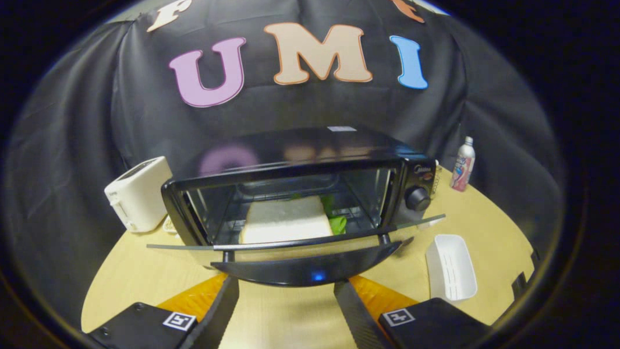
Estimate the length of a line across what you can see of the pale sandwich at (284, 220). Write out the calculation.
Actual size ≈ 10.6 cm
Opposite edges: (244, 224), (327, 216)
Apparent size = sqrt((327 - 244)^2 + (224 - 216)^2) = 83 px
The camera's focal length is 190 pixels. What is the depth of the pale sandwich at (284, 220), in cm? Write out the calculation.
Distance = focal length * actual size / apparent size = 190 * 10.6 / 83 = 24.3 cm
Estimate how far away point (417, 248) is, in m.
0.29
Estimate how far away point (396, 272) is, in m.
0.25
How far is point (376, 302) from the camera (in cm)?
8.4
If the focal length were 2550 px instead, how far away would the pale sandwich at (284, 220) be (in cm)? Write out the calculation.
Distance = focal length * actual size / apparent size = 2550 * 10.6 / 83 = 325.7 cm
